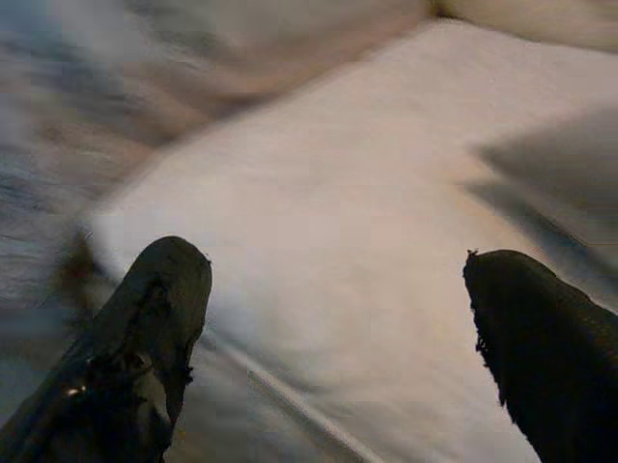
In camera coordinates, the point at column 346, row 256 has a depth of 36.3cm.
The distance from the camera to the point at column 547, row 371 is 7.2cm.
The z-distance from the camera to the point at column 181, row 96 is 46.0cm.
